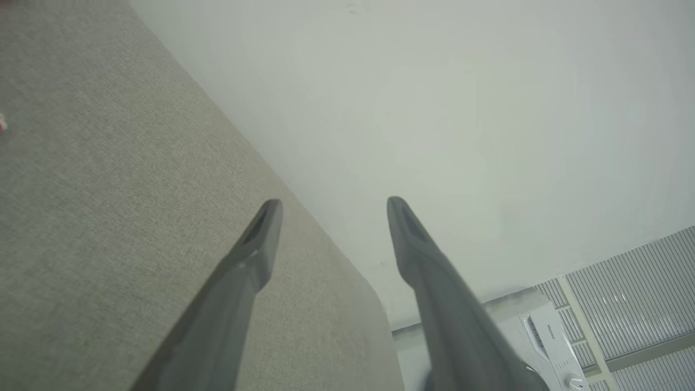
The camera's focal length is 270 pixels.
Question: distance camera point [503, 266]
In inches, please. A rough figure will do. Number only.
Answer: 41

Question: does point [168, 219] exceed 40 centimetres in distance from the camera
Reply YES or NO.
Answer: NO

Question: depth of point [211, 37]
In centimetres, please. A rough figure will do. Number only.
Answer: 49

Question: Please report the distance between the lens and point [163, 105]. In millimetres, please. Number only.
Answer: 279

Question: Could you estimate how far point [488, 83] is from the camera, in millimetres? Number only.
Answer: 605

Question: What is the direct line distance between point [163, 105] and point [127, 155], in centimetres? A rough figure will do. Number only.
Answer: 9

